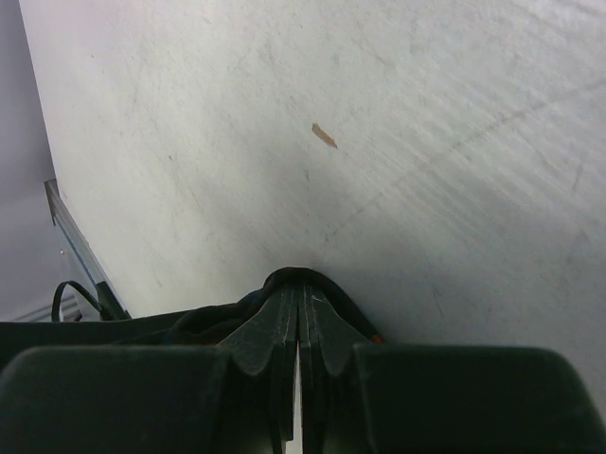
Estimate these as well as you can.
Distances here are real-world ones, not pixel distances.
Calculate the distance from the spot at pixel column 146, row 418 to the spot at pixel column 457, row 246.
In the real scene, the spot at pixel column 146, row 418 and the spot at pixel column 457, row 246 are separated by 9.2cm, point to point.
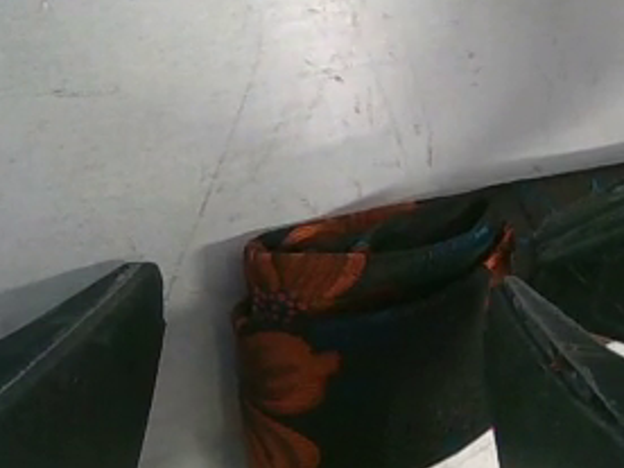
Calculate the distance from the spot at pixel column 500, row 331 to the spot at pixel column 453, row 200.
In the real scene, the spot at pixel column 500, row 331 and the spot at pixel column 453, row 200 are separated by 4.9cm, point to point.
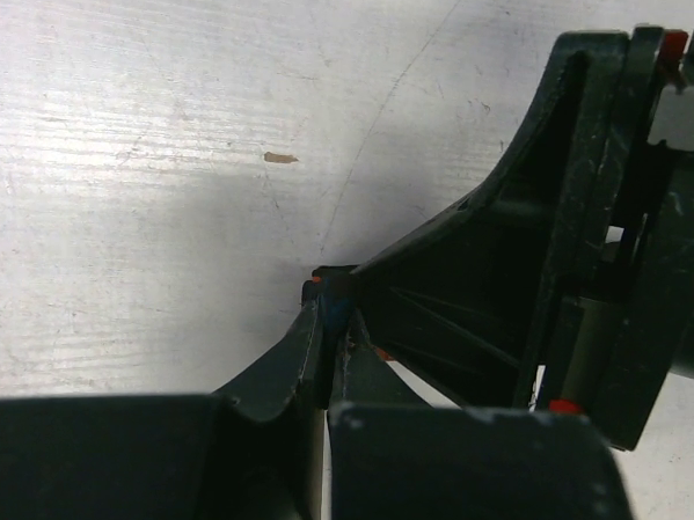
Calculate the distance from the spot at pixel column 439, row 271 to the spot at pixel column 106, row 273.
In the real scene, the spot at pixel column 439, row 271 and the spot at pixel column 106, row 273 are separated by 11.5cm, point to point.
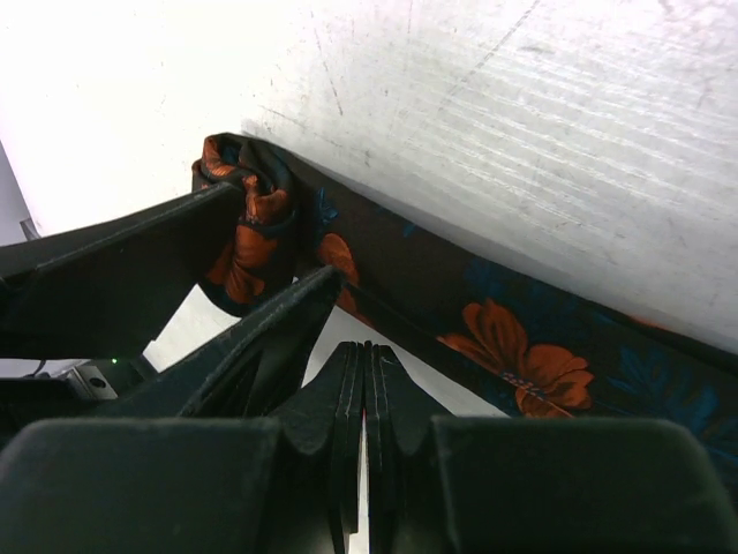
Calculate the distance from the spot at pixel column 420, row 227 to the spot at pixel column 254, row 327.
In the real scene, the spot at pixel column 420, row 227 and the spot at pixel column 254, row 327 are separated by 5.5cm, point to point.
